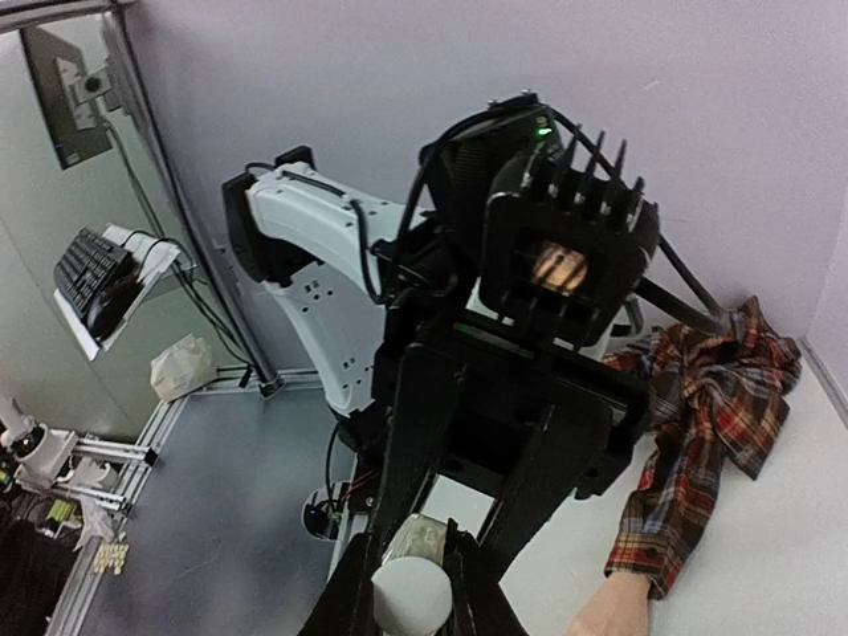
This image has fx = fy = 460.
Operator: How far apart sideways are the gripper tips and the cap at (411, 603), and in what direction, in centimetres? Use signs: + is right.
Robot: -0.3
